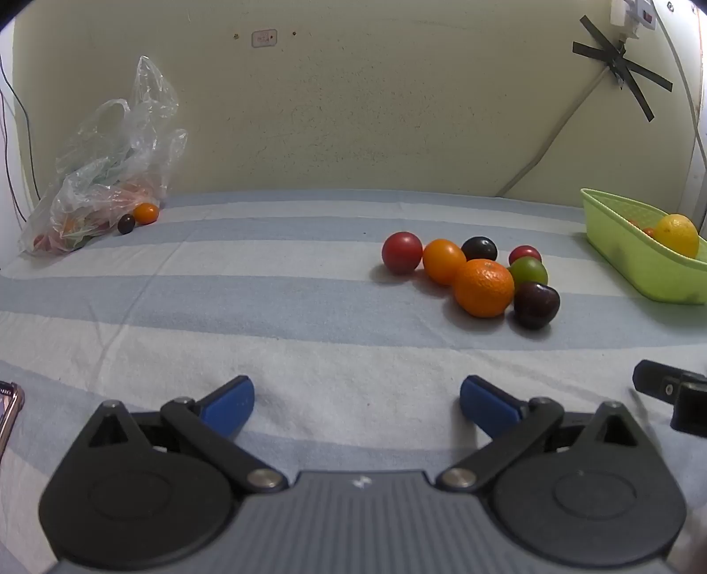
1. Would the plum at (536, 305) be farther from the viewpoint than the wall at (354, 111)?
no
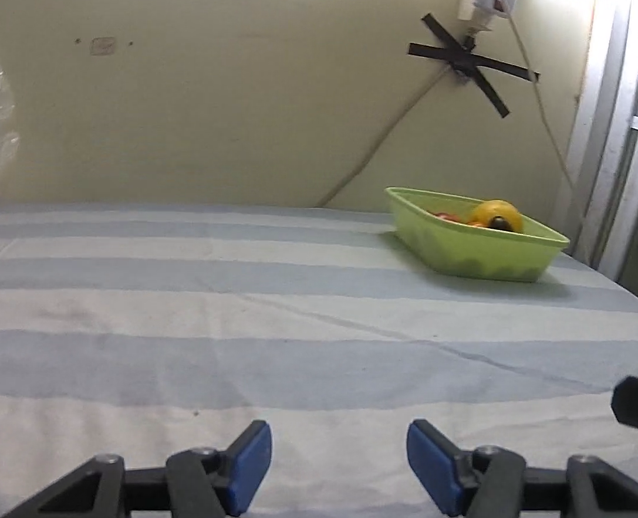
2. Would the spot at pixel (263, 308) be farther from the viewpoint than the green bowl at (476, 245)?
no
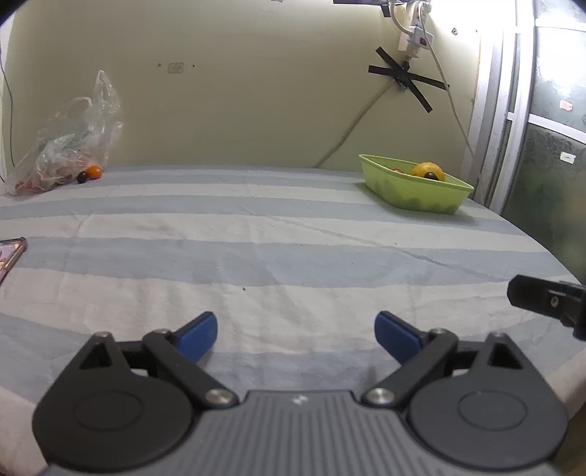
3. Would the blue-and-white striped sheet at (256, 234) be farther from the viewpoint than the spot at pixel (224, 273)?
yes
